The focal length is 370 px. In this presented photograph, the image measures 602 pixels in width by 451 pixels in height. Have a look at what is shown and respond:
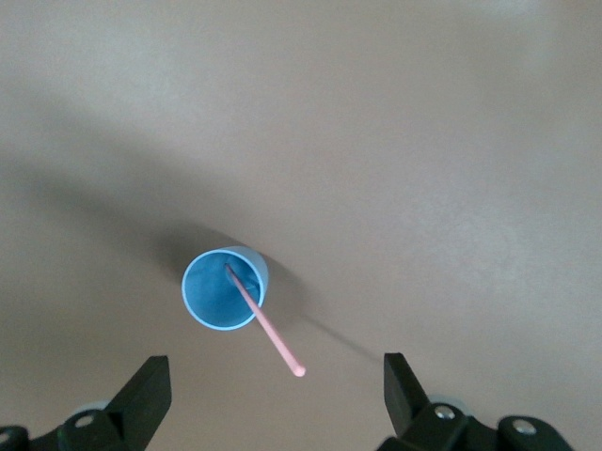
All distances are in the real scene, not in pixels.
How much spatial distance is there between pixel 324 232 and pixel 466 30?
0.924ft

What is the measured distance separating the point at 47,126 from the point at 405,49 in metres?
0.442

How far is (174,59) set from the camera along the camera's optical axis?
0.431 m

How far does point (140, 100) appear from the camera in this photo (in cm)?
43.7

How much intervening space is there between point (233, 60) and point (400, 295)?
34.3 centimetres

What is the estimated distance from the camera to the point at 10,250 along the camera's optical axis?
1.515 ft

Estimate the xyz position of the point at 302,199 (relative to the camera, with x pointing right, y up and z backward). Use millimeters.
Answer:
(-1, 33, -435)

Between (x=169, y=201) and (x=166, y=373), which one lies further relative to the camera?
(x=169, y=201)

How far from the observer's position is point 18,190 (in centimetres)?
45.5

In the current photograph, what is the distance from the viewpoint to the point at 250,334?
0.453m

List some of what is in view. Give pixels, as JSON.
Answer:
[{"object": "thin pale-pink chopstick", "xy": [264, 321]}]

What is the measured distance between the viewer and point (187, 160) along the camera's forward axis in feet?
1.441

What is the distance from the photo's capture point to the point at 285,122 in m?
0.429

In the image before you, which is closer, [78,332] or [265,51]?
[265,51]

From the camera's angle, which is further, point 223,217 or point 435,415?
point 223,217

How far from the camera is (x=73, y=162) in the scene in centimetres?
44.8

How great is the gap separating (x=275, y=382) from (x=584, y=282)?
1.280 feet

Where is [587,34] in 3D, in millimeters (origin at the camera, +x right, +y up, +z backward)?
(315, 214, -402)
